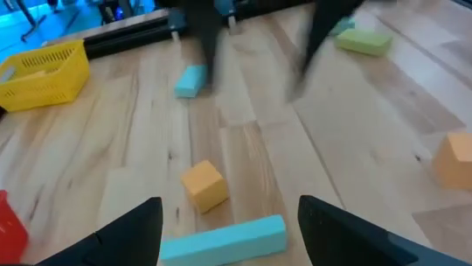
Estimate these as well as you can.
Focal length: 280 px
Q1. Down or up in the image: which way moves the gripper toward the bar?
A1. Down.

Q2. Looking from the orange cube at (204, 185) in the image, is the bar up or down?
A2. Down.

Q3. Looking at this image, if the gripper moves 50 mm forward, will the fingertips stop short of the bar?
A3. Yes.

